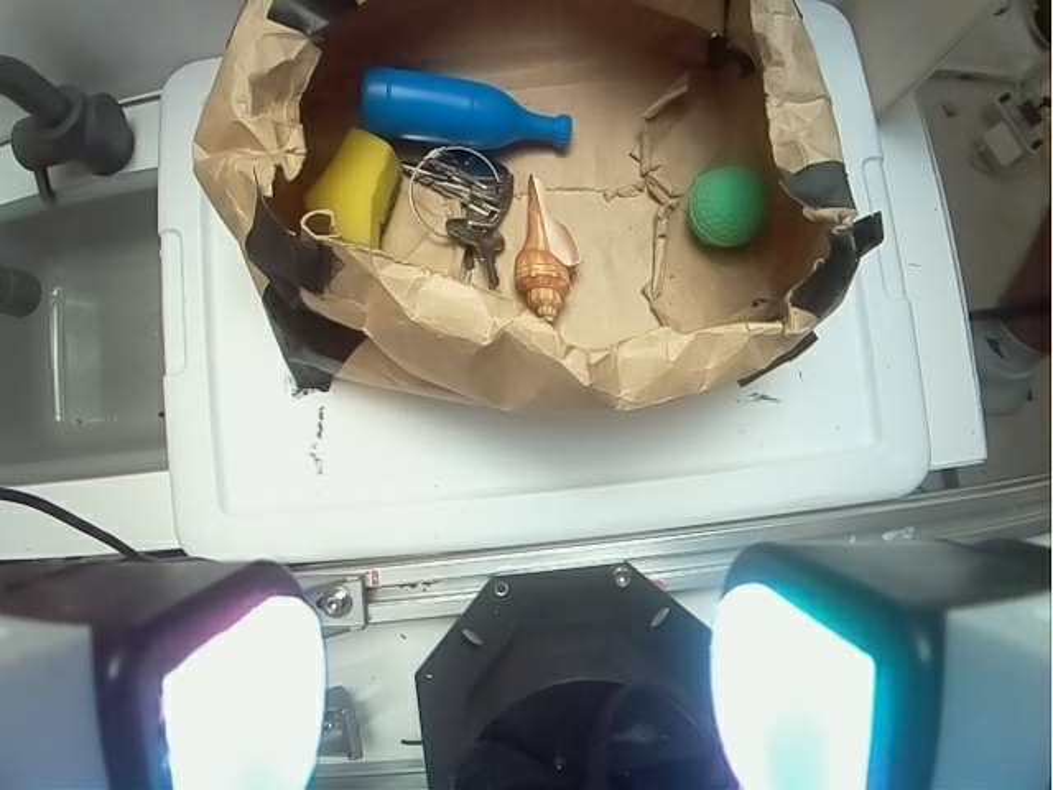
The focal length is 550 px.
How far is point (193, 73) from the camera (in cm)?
30.1
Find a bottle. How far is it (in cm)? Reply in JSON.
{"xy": [463, 112], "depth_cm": 27.3}
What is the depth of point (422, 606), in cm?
28.1
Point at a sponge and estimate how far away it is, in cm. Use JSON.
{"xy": [351, 185], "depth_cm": 26.9}
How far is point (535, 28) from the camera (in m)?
0.291
